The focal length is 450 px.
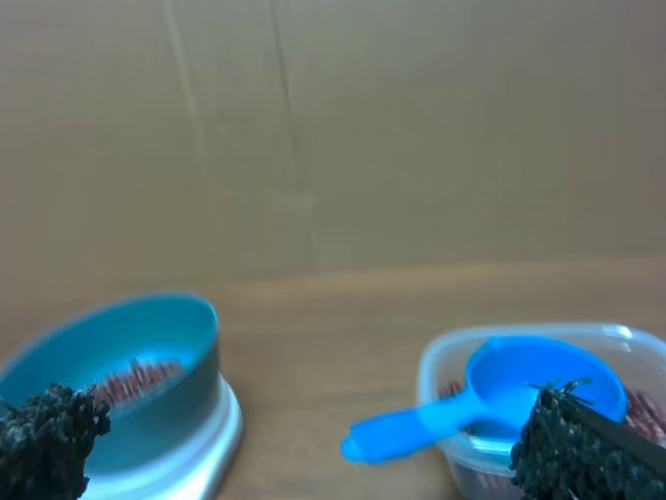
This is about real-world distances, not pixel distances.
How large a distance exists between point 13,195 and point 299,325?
0.540m

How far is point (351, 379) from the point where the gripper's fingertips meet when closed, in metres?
0.336

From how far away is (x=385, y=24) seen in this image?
515 millimetres

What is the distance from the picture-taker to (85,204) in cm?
68.0

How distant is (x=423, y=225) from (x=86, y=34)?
0.515 meters

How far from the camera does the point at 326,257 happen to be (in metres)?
0.639

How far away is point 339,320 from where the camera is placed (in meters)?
0.522

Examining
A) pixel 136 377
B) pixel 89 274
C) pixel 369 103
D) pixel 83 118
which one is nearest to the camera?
pixel 136 377

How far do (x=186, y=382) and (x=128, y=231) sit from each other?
0.461 m

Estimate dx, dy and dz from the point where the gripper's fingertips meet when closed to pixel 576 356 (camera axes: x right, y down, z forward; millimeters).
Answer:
(160, 34, 200)

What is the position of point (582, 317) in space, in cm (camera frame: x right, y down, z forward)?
(24.5, 6.6, 45.3)

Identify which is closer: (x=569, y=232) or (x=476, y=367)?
(x=476, y=367)

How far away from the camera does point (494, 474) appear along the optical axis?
0.810 ft

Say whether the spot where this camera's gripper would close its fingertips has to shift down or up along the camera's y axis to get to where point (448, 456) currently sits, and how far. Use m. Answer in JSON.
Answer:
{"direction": "down", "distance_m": 0.082}

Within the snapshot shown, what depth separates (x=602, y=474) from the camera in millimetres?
74

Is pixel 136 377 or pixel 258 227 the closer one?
pixel 136 377

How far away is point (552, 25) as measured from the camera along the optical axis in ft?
1.594

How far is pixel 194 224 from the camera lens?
0.658 metres

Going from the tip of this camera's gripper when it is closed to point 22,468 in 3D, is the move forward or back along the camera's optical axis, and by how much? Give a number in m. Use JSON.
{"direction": "back", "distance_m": 0.023}

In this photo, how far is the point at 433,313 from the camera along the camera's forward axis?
50.3 cm

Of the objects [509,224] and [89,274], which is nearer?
[509,224]

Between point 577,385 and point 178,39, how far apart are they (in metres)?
0.569

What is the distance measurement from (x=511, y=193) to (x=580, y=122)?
0.106 m

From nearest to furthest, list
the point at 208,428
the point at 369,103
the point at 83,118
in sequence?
the point at 208,428 < the point at 369,103 < the point at 83,118

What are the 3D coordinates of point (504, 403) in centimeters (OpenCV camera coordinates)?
(11.1, 10.0, 29.7)

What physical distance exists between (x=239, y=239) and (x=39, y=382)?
34.1cm

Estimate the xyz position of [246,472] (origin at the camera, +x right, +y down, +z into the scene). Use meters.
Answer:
(-0.065, 0.168, 0.335)
